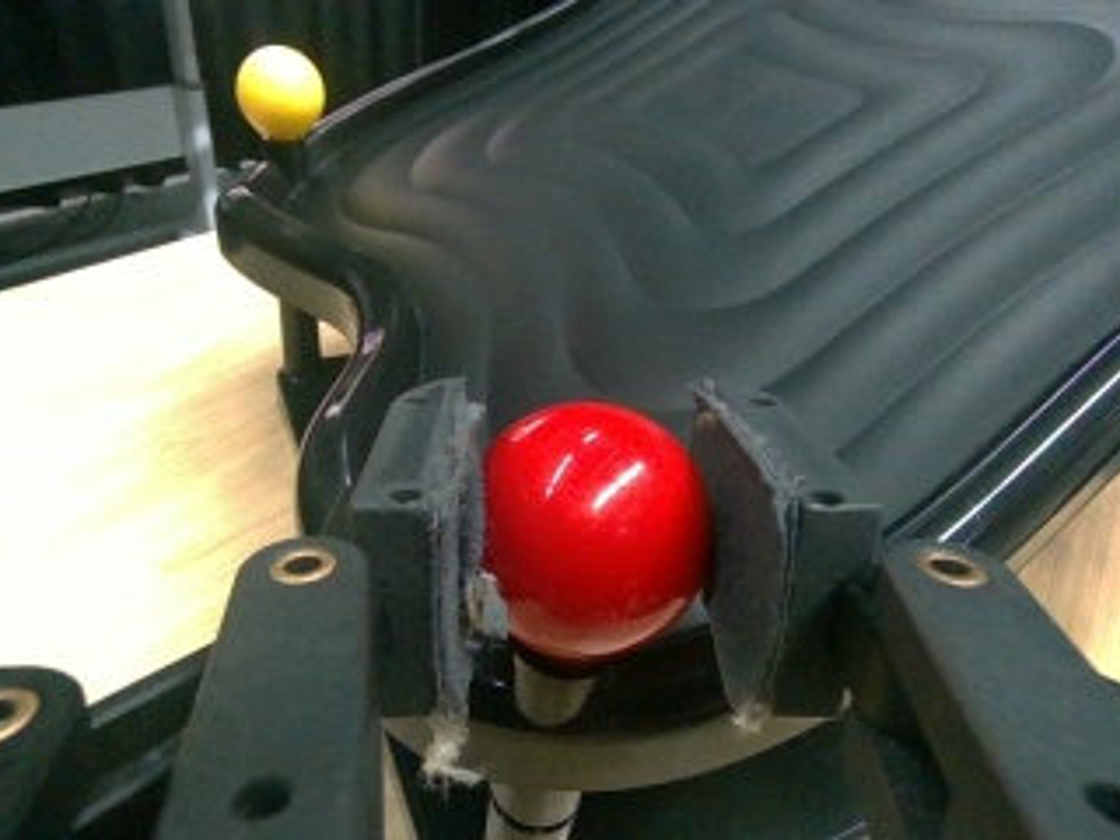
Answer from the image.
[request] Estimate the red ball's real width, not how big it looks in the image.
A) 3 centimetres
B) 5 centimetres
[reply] A
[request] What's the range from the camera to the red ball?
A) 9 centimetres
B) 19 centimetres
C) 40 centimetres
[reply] A
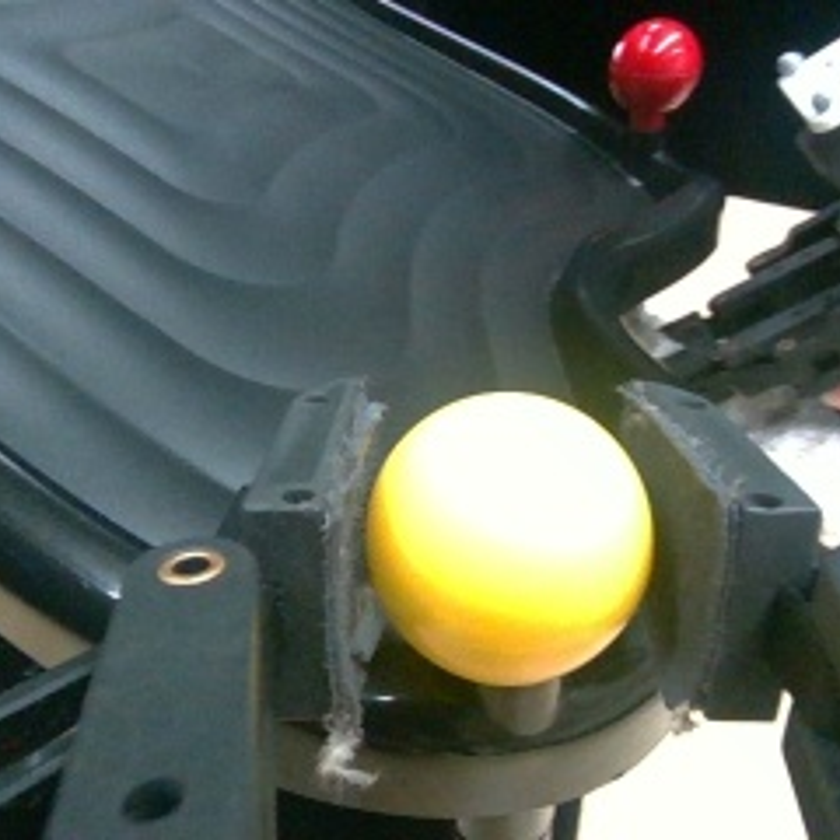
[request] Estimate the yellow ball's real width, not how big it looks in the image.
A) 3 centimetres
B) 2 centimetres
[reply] A
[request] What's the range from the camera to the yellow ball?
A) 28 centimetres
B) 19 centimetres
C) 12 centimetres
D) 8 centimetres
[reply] D
